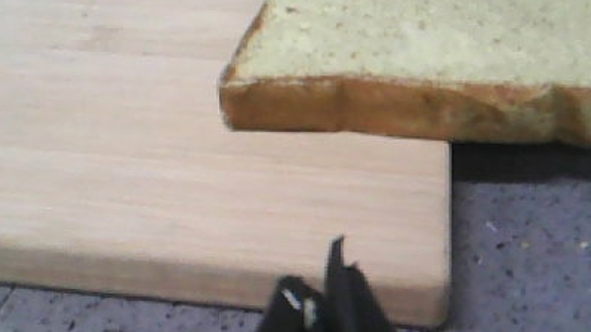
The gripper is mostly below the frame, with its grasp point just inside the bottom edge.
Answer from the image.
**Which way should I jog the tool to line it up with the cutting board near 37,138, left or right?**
left

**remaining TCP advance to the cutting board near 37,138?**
about 0.124 m

